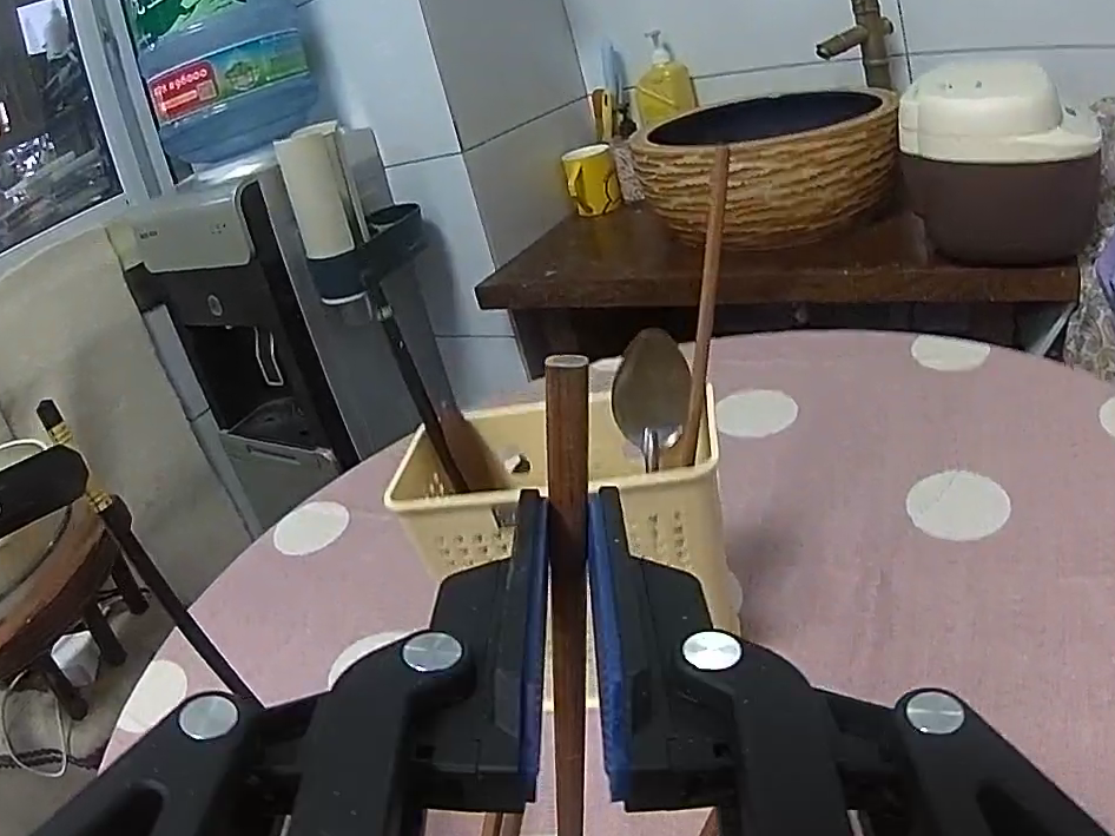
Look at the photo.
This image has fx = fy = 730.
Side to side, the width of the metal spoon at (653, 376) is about 3.4 cm.
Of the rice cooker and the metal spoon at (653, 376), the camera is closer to the metal spoon.
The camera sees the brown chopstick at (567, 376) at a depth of 12.2 cm.
